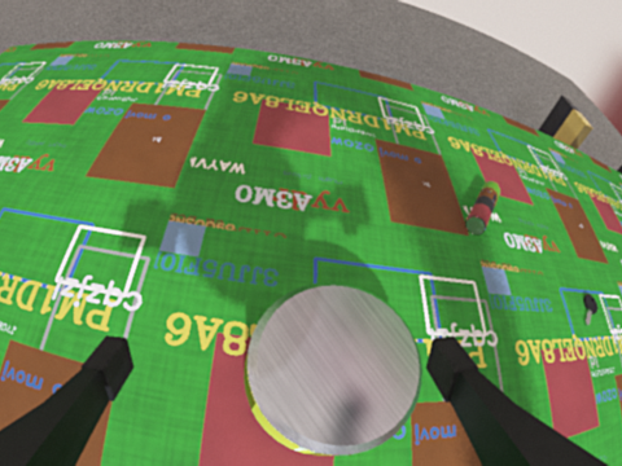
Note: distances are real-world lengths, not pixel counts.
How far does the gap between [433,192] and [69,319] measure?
0.946ft

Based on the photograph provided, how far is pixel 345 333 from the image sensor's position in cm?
15.4

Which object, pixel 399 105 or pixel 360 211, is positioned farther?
pixel 399 105

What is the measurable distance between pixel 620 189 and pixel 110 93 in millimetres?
788

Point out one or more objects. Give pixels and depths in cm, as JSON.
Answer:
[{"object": "can", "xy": [332, 370], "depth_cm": 14.2}, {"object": "key", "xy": [590, 307], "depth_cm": 24.9}, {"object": "battery", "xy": [482, 209], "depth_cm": 26.2}]

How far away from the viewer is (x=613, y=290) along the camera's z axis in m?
0.28

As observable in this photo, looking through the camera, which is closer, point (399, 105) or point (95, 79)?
point (95, 79)

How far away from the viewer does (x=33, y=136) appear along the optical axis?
0.743 feet

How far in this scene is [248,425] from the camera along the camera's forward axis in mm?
150

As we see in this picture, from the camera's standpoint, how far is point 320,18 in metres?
2.33

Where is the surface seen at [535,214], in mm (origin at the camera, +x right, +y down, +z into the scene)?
(240, -20, 313)

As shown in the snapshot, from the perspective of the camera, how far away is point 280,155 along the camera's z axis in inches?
10.63

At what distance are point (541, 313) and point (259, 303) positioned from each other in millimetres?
224

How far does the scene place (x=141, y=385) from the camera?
0.15m

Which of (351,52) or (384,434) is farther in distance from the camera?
(351,52)

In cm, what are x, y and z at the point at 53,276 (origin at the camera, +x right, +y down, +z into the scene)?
(-15.5, 2.7, 16.6)

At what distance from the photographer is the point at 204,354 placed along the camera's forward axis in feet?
0.55

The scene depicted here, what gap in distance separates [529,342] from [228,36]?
2130 mm
